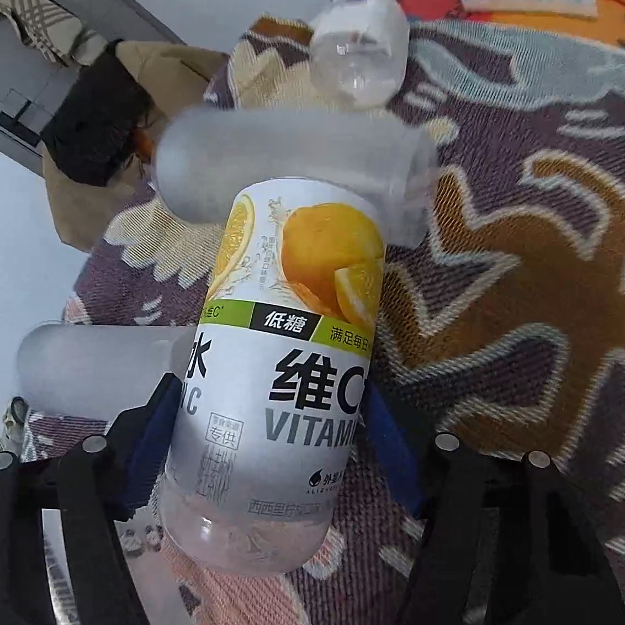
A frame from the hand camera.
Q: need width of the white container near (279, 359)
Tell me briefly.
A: Maybe 5.4 centimetres.
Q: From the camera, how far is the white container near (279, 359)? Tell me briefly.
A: Estimated at 9.0 centimetres.
